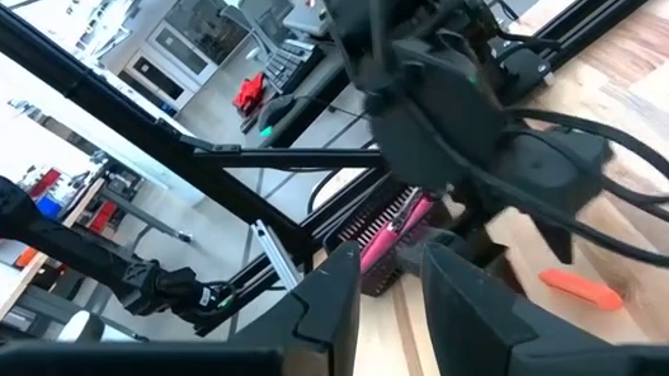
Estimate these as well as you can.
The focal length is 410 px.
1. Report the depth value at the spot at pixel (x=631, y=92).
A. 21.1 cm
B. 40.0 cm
B
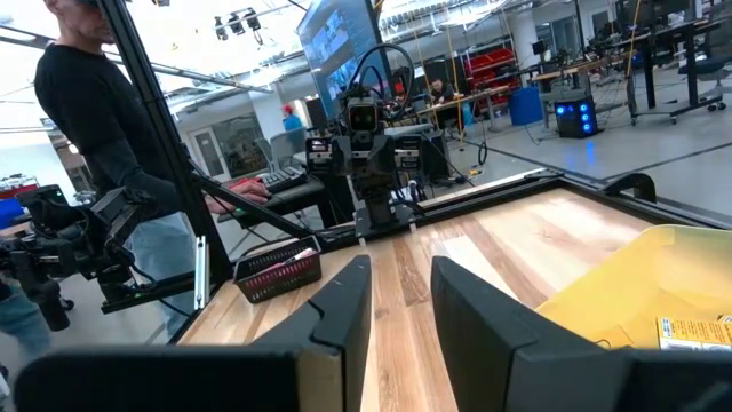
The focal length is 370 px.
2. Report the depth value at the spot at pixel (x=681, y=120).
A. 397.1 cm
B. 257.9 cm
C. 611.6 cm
A
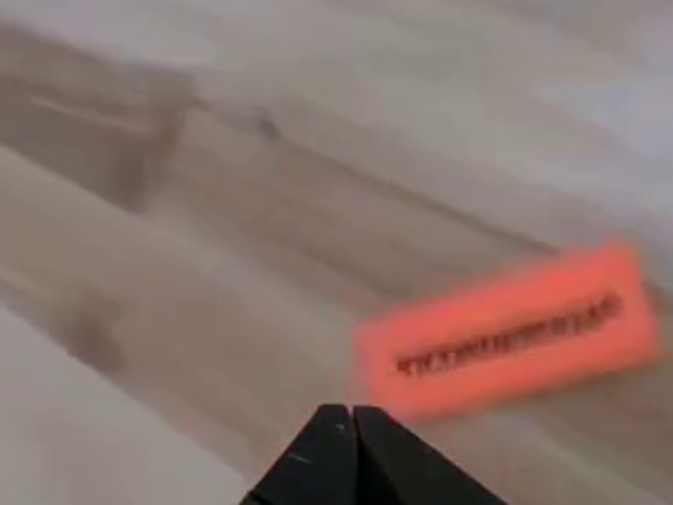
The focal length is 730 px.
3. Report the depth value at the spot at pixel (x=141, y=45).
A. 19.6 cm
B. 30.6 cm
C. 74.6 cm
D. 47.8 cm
A
